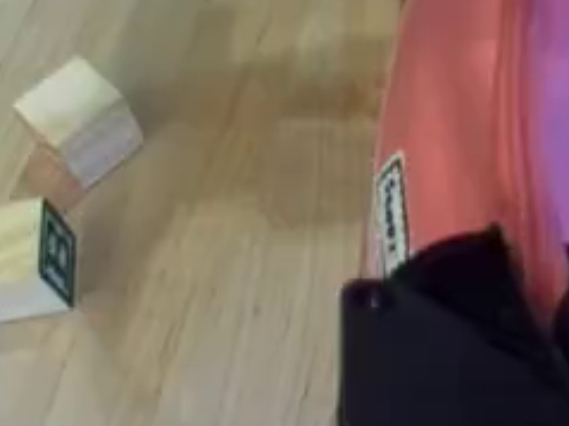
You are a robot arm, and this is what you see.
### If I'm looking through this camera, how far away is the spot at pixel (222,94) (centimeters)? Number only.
33.6

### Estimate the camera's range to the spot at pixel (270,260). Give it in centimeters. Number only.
29.6

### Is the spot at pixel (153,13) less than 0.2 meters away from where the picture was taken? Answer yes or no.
No.

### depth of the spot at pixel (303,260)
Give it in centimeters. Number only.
29.3

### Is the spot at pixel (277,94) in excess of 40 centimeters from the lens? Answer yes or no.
No.

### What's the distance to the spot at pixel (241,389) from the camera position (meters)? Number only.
0.274

